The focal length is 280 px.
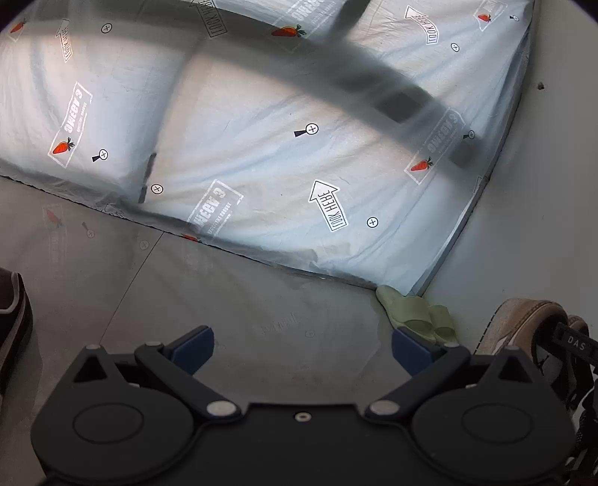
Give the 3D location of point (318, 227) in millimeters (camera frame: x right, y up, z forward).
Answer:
(34, 81, 679)

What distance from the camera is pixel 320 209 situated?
0.659 m

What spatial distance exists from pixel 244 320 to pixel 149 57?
0.597 meters

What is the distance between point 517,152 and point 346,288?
0.694 m

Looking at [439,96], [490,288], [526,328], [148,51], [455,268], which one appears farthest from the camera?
[455,268]

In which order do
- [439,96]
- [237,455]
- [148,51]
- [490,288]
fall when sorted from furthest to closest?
[490,288] > [439,96] > [148,51] > [237,455]

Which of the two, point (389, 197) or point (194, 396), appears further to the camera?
point (389, 197)

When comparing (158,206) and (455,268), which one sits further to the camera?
(455,268)

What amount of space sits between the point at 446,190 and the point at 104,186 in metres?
0.923

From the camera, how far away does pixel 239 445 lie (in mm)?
48

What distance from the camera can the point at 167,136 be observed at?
522 millimetres

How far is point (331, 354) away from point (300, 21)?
702mm

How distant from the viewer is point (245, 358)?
0.379m

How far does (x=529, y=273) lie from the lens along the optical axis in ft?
1.763

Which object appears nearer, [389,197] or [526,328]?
[526,328]

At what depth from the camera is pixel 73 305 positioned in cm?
28.6

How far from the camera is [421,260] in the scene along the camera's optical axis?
0.801 m

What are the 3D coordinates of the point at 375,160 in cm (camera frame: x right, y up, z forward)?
(16.9, 24.0, 62.3)

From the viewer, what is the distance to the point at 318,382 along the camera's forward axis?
397mm

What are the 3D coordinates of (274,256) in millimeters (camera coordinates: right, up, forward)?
(-74, 11, 692)

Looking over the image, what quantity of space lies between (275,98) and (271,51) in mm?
113

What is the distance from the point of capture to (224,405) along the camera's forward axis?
2.40 inches

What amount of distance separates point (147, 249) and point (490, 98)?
0.996 metres
